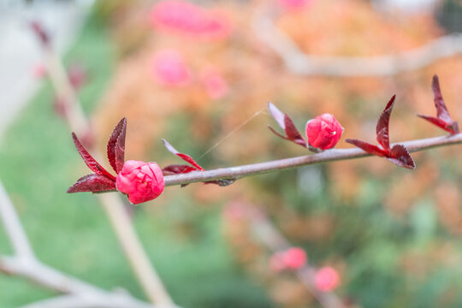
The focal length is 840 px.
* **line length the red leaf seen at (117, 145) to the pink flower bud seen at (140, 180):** 16 mm.
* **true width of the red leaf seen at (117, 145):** 5 mm.
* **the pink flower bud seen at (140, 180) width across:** 15 mm.
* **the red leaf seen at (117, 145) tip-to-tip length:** 17 mm.
